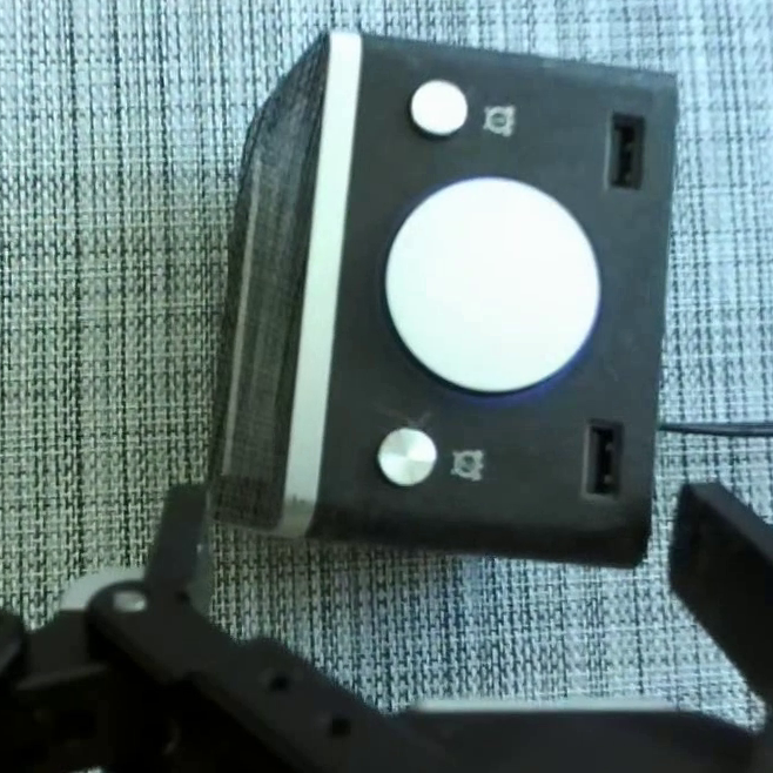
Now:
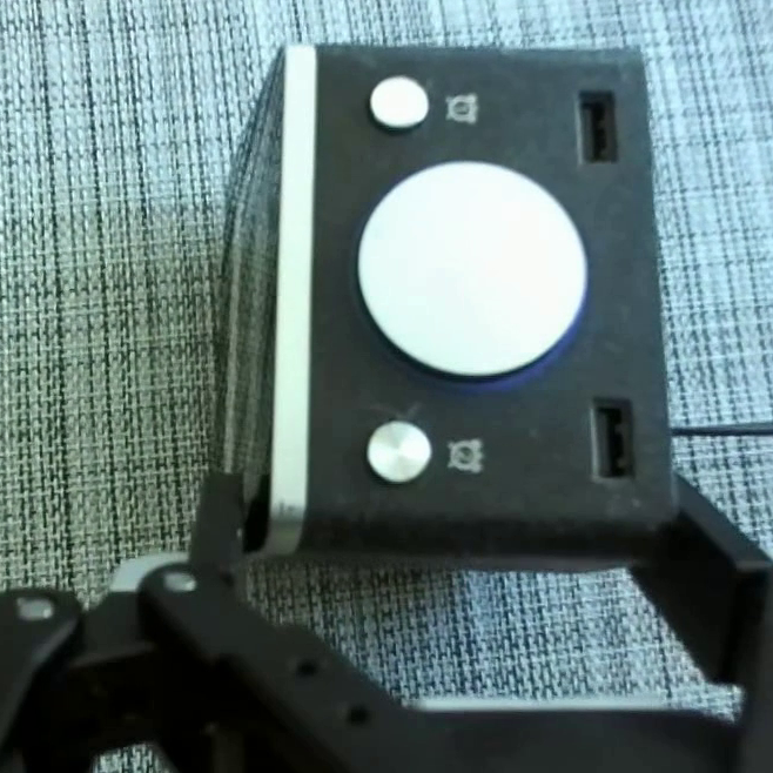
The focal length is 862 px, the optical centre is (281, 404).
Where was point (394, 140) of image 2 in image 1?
[430, 147]
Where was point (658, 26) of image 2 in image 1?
[694, 13]
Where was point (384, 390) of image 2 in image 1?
[399, 397]
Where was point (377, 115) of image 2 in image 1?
[416, 119]
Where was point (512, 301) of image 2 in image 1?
[532, 315]
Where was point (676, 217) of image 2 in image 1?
[691, 213]
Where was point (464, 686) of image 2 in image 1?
[450, 657]
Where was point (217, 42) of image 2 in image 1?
[248, 2]
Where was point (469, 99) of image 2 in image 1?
[507, 111]
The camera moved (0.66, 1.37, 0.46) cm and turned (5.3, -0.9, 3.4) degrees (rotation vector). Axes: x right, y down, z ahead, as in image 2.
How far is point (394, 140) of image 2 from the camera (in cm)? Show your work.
Same point in image 1: (430, 147)
Lens distortion: small
Without the rotation = (430, 147) rotated by (-5.3, 0.9, -3.4) degrees = (427, 223)
Disparity in y = 223 − 140 = 83 px
Pixels from centre = 223 − 404 = -181 px
Depth = (focal length × move down − pixels from centre × move ahead) / disparity = (862 × 1.37 − (-181) × 0.46) / 83 = (1180.94 − (-83.26)) / 83 = 1264.2 / 83 = 15.2 cm
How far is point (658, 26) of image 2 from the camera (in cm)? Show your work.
Same point in image 1: (694, 13)
Lens distortion: small
Without the rotation = (694, 13) rotated by (-5.3, 0.9, -3.4) degrees = (674, 80)
Disparity in y = 80 − 26 = 54 px
Pixels from centre = 80 − 404 = -324 px
Depth = (focal length × move down − pixels from centre × move ahead) / disparity = (862 × 1.37 − (-324) × 0.46) / 54 = (1180.94 − (-149.04)) / 54 = 1329.98 / 54 = 24.6 cm
